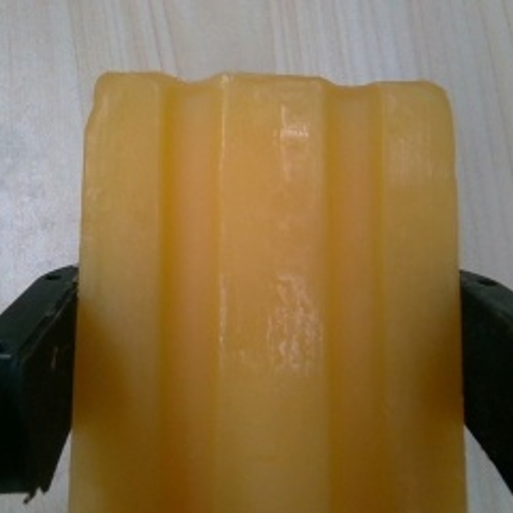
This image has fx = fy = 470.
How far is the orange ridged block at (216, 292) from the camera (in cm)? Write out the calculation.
Real span ~ 6.5 cm
Edges: (80, 292), (458, 292)
Span in pixels = 458 - 80 = 378 px
Distance = focal length * real span / span in pixels = 470 * 6.5 / 378 = 8.1 cm
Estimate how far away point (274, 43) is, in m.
0.18
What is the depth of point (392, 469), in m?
0.07
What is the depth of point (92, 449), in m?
0.08
